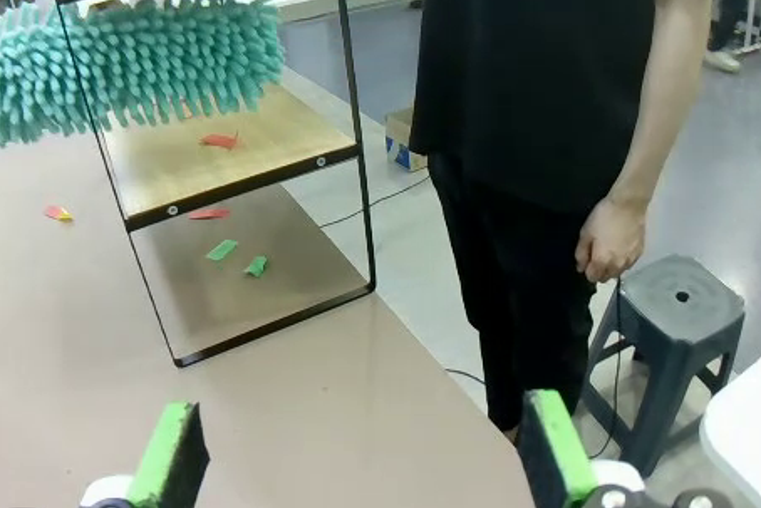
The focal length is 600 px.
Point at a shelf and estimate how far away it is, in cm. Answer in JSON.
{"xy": [233, 155], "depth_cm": 52.2}
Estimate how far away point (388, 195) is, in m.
2.44
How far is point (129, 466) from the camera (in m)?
0.44
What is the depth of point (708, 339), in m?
0.99
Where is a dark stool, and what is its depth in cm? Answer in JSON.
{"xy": [674, 316], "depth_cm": 103.7}
